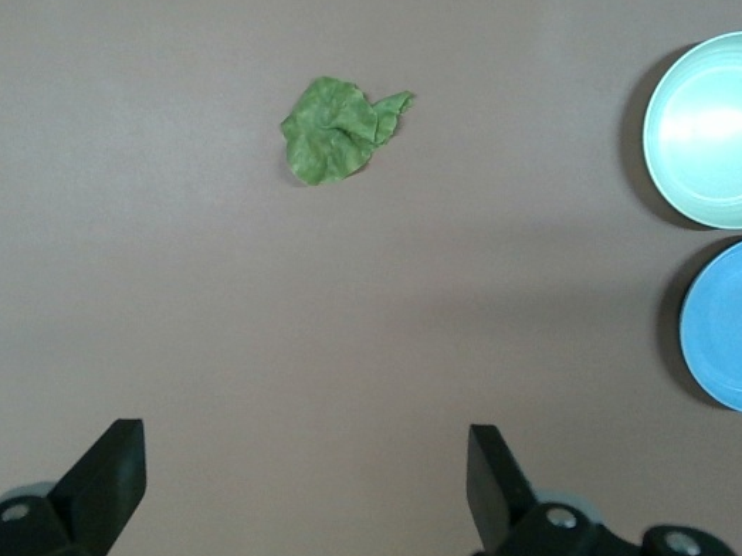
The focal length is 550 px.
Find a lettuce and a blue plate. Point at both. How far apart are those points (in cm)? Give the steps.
Lettuce: pixel (341, 131), depth: about 56.8 cm
Blue plate: pixel (741, 322), depth: about 58.6 cm
Offset across the image: about 47.5 cm
Depth offset = 58.6 - 56.8 = 1.8 cm
Straight-line distance = sqrt(offset across the image^2 + depth offset^2) = sqrt(47.5^2 + 1.8^2) = 47.5 cm
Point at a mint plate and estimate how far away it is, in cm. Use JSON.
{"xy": [721, 128], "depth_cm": 56.7}
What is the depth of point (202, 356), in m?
0.603
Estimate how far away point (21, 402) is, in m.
0.610
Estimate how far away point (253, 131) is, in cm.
58.0
